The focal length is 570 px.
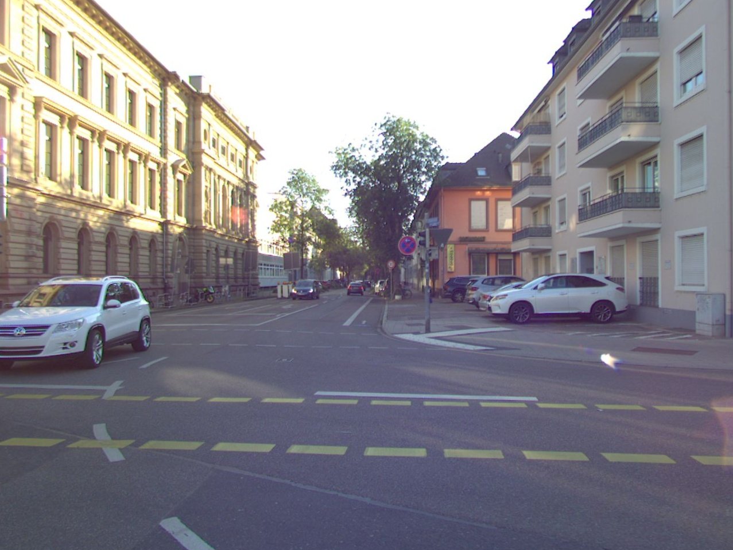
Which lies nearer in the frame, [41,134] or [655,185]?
[655,185]

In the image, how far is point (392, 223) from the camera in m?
47.1

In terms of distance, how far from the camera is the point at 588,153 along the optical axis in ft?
68.8

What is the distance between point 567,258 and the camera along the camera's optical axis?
2739 cm

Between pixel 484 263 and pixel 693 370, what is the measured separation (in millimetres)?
37930

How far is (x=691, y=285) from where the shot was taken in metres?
16.0

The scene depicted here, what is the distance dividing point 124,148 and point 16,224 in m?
12.4

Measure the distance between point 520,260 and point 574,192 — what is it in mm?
10828

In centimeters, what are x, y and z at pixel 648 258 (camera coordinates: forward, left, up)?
(1903, -941, 56)

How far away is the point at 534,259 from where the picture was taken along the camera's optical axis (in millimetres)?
34121

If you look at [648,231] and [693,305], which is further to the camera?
[648,231]

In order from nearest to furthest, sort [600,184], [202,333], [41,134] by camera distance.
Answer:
[202,333] → [600,184] → [41,134]

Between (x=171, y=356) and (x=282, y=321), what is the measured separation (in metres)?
10.5

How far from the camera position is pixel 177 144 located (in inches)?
1783

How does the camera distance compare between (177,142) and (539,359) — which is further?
(177,142)

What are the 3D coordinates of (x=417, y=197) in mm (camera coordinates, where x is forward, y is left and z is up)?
(41204, -3693, 5465)

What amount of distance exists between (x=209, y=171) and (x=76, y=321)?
1615 inches

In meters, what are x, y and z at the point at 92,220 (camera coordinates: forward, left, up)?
(31.97, 15.32, 2.99)

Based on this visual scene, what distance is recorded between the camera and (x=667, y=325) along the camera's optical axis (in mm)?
17436

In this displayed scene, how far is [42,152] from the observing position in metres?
28.2

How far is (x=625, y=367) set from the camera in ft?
33.9

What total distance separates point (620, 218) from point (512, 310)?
4.46m

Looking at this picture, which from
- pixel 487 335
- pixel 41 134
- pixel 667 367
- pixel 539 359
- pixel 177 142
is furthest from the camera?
pixel 177 142
